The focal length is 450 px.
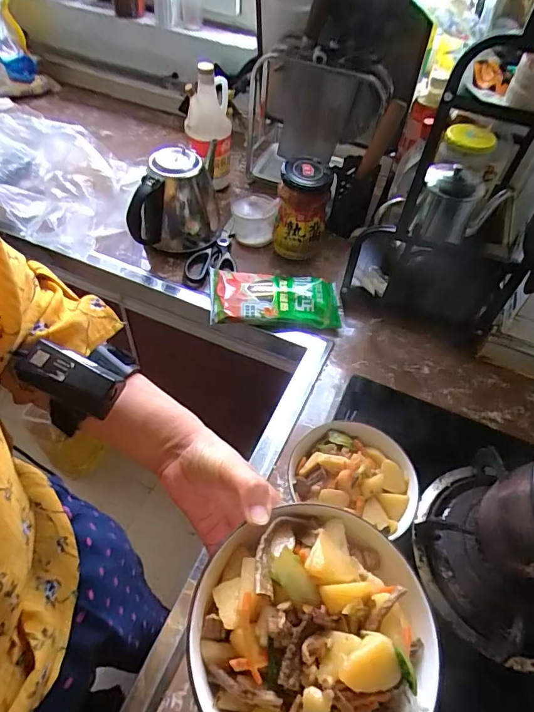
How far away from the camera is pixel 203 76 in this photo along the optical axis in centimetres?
79.4

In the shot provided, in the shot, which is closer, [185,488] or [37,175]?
[185,488]

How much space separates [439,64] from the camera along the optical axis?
33.45 inches

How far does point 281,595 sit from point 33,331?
0.839 ft

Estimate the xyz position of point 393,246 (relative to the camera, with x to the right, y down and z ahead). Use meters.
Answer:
(0.214, -0.185, 0.757)

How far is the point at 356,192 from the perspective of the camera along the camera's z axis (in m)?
0.791

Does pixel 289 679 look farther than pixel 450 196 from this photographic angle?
No

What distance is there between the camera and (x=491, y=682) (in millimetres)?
528

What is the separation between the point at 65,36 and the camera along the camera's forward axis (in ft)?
3.465

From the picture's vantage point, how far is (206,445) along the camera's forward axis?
13.79 inches

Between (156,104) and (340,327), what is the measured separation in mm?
802

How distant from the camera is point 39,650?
0.305 m

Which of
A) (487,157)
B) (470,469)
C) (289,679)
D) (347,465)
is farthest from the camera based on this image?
(487,157)

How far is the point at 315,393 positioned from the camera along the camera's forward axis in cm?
64.1

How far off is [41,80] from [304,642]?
52.58 inches

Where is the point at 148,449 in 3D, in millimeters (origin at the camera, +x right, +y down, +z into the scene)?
(-94, 74, 357)

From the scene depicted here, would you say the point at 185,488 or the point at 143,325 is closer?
the point at 185,488

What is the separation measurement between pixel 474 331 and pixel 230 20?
0.915m

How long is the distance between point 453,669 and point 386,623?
405 mm

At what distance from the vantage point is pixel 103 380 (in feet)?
1.023

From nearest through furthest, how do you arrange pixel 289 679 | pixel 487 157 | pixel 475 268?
pixel 289 679
pixel 475 268
pixel 487 157

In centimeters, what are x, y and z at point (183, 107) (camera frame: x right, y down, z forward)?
(-20.5, -60.8, 110.2)

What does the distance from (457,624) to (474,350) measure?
38.7cm
